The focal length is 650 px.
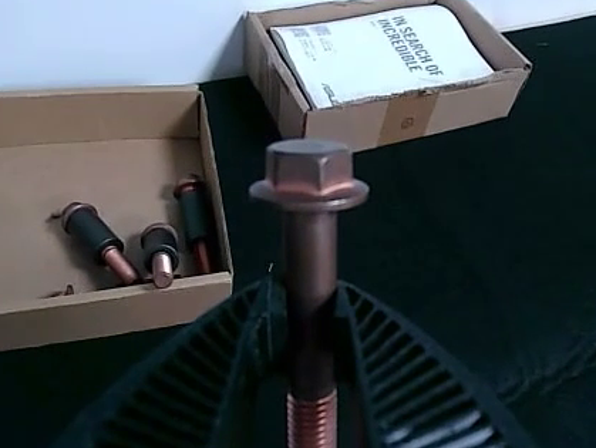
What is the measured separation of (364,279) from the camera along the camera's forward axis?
0.37 m

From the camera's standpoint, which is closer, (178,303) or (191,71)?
(178,303)

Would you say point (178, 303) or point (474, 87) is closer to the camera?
point (178, 303)

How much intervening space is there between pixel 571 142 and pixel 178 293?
1.029ft

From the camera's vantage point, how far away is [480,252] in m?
0.39

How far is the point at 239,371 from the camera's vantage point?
10.1 cm

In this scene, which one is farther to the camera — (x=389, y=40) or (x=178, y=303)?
(x=389, y=40)

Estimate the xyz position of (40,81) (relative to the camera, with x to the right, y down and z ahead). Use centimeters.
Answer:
(-16.6, -9.3, 43.0)

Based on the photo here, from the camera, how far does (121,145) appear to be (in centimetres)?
39.4

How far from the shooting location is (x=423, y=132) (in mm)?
439

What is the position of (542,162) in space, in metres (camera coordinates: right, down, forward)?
(0.173, -0.043, 0.447)

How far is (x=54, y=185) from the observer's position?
370 mm

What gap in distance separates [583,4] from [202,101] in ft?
1.31

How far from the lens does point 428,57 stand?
0.45 m

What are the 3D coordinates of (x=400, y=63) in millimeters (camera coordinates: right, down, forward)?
(71, -111, 439)

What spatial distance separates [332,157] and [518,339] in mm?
279

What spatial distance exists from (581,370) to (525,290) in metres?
0.05

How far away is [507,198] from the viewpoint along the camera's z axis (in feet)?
1.39

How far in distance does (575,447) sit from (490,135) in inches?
8.56

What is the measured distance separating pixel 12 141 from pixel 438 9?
1.031ft

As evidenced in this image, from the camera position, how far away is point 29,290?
1.084 ft
